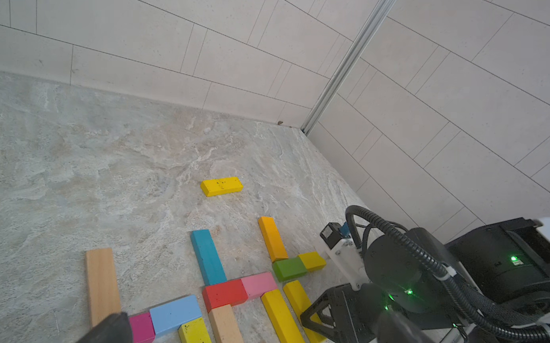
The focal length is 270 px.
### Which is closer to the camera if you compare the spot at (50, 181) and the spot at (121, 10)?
the spot at (50, 181)

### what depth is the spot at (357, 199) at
84.3 centimetres

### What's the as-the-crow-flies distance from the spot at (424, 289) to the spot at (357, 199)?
57.6 centimetres

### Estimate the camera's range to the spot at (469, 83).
73.2 centimetres

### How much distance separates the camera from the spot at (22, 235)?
28.6 centimetres

